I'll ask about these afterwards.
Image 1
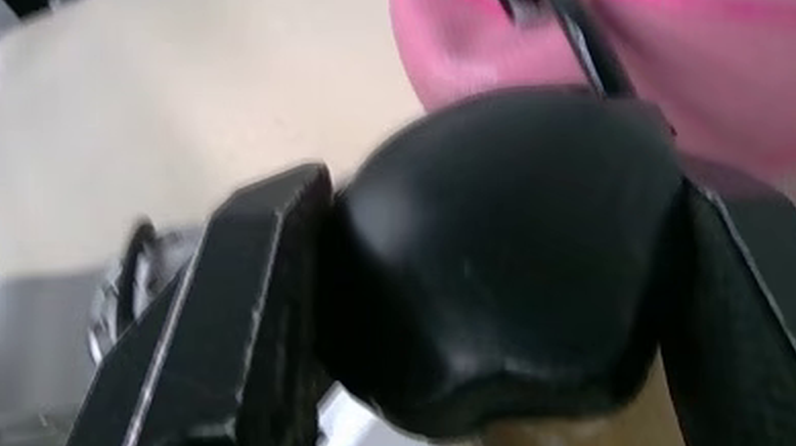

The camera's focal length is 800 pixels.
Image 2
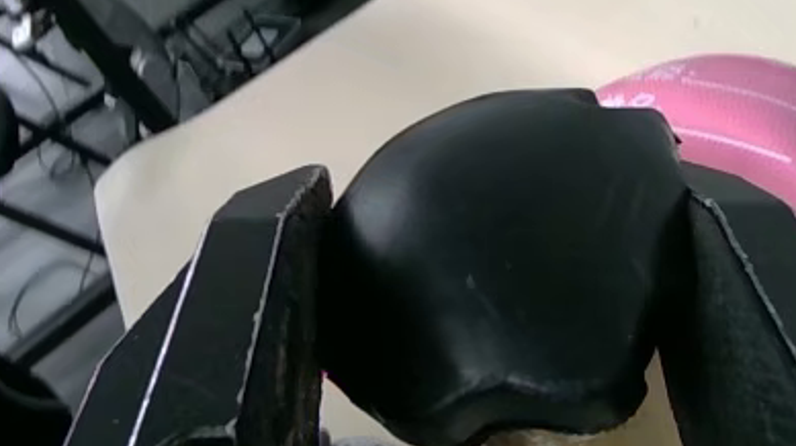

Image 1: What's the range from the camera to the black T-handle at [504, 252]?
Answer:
about 7.3 cm
